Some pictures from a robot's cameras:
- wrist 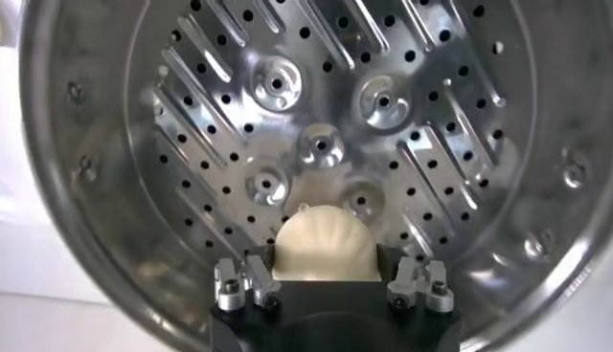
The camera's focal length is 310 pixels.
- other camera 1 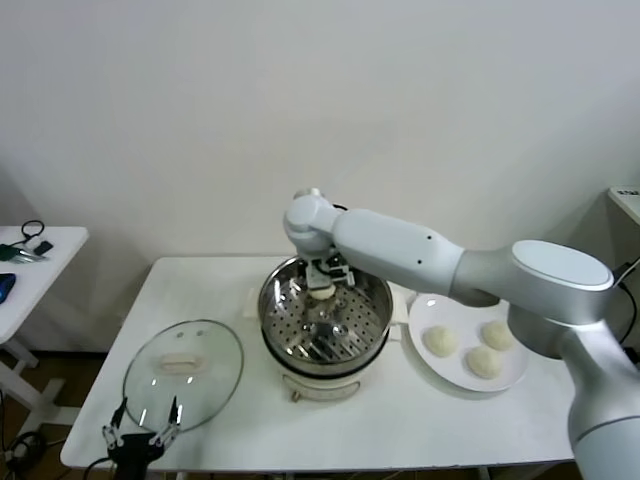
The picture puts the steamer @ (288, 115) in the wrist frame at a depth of 21.3 cm.
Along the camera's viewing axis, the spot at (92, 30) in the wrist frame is 17.0 cm out.
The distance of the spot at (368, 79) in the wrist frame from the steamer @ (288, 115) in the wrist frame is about 5.7 cm.
